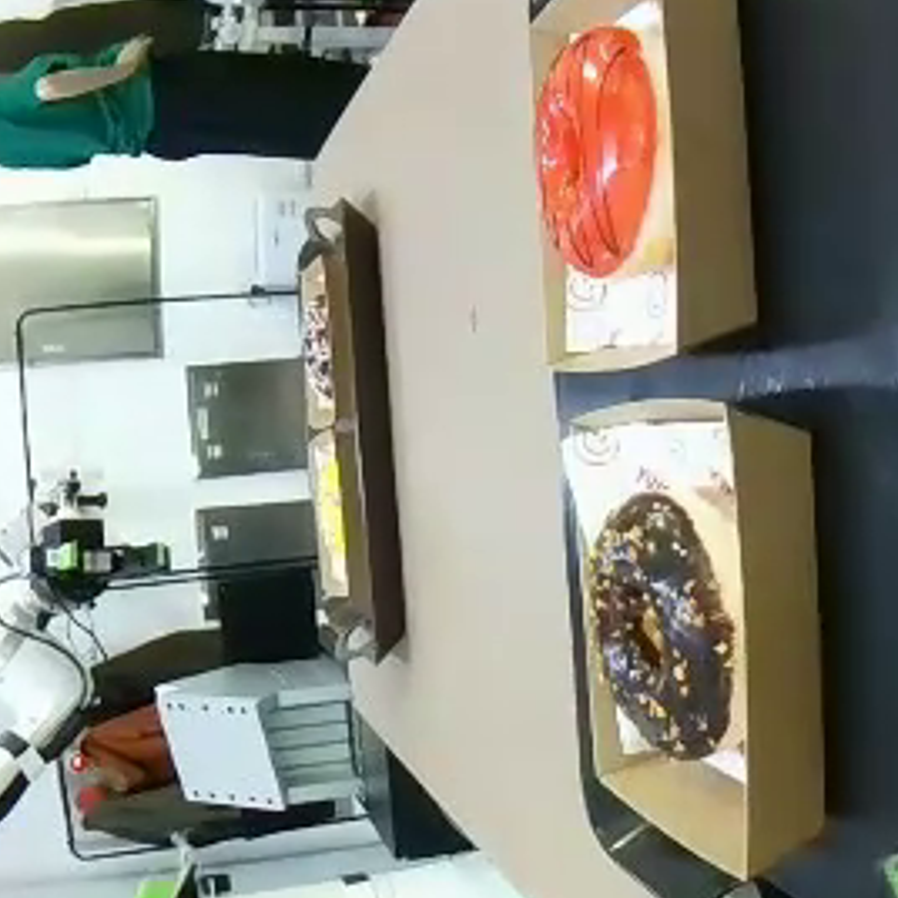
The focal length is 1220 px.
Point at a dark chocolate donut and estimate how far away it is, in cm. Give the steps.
Position in the image: (661, 624)
Opposite edges: (634, 498), (693, 760)
Span in pixels = √((693 − 634)² + (760 − 498)²) = 269 px
Real span ≈ 9.1 cm
Distance from the camera = focal length × real span / span in pixels = 1220 × 9.1 / 269 = 41.3 cm
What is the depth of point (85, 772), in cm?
411.3
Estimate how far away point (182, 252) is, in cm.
436.1
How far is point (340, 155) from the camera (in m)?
1.085
